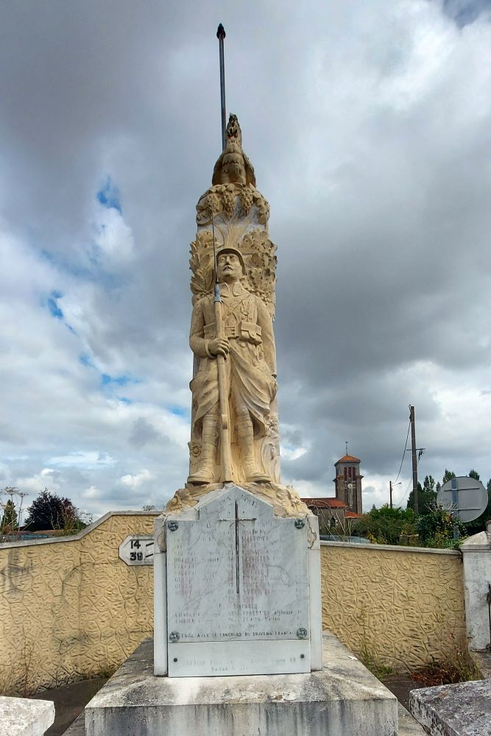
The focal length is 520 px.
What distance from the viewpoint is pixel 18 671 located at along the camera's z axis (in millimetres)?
5984

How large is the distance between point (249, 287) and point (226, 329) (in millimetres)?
699

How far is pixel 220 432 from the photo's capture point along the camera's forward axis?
4043 millimetres

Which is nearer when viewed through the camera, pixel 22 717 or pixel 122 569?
pixel 22 717

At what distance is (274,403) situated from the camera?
458 centimetres

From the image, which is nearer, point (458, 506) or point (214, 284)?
point (214, 284)

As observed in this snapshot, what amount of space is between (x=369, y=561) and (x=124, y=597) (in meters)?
3.28

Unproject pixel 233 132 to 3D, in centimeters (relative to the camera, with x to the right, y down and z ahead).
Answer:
(-13, -253, 553)

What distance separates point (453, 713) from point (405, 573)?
5.25 meters

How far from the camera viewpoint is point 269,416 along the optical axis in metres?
4.47

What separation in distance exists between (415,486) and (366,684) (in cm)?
1881

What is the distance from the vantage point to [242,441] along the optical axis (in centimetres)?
412

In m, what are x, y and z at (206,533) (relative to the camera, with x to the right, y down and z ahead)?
(-0.26, 1.11, 3.47)

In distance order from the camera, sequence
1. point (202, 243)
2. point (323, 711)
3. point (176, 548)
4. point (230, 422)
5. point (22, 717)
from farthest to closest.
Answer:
point (202, 243), point (230, 422), point (176, 548), point (323, 711), point (22, 717)

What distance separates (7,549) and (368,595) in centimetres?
447

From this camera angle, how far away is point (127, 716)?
2.89 meters

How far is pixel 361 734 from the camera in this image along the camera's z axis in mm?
2877

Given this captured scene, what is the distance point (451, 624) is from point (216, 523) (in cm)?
435

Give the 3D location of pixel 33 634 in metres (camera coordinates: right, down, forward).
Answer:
(-2.57, 3.23, 6.25)

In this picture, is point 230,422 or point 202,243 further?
point 202,243

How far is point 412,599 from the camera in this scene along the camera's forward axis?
6.40 meters

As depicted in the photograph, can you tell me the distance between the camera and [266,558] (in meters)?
3.46

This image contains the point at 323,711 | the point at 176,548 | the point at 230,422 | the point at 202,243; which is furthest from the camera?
the point at 202,243
